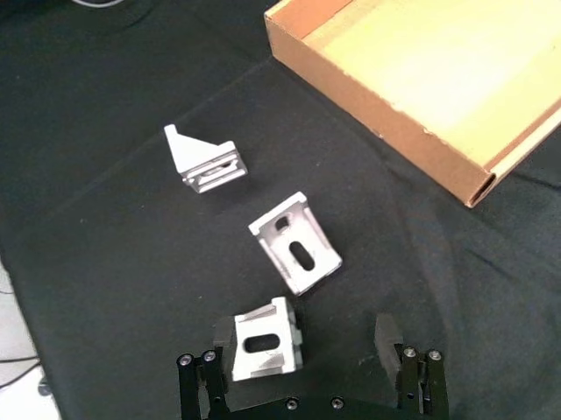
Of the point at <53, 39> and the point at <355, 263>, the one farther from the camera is the point at <53, 39>.
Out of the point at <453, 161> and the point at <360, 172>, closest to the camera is the point at <453, 161>.
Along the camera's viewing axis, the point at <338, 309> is 20.7 centimeters out.
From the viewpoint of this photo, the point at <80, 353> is 21.9 centimeters away.
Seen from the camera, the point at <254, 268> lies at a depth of 22.4 centimeters.
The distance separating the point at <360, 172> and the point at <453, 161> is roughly 6.0 centimeters.
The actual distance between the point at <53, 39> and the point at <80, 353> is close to 31.1 centimeters.
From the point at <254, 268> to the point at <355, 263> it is 6.4 centimeters.
